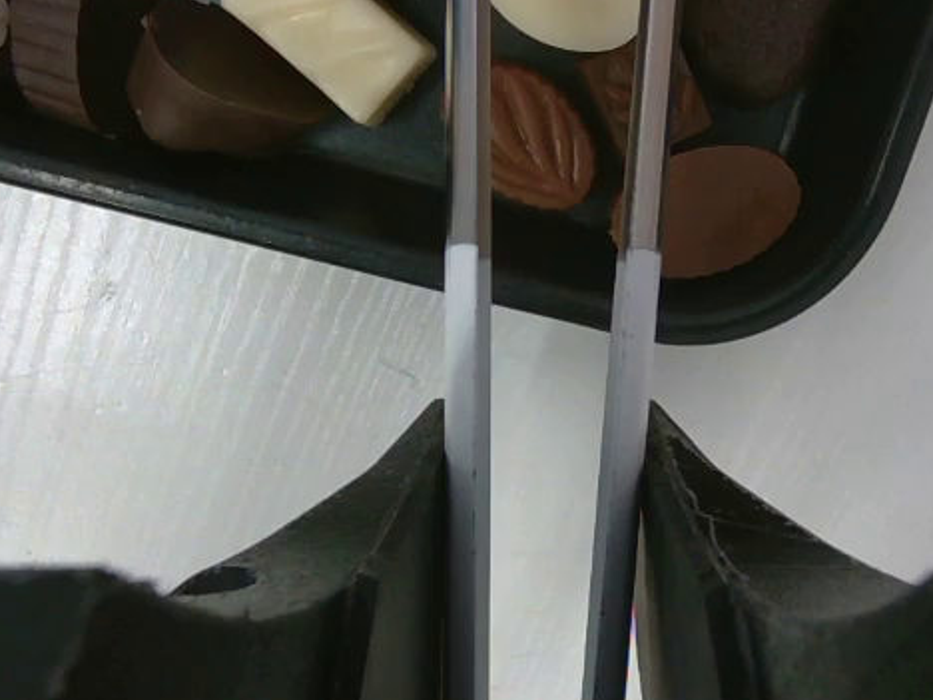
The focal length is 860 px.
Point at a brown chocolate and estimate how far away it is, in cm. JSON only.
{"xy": [220, 96], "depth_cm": 14.4}
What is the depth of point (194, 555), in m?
0.197
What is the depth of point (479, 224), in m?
0.112
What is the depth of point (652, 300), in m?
0.115
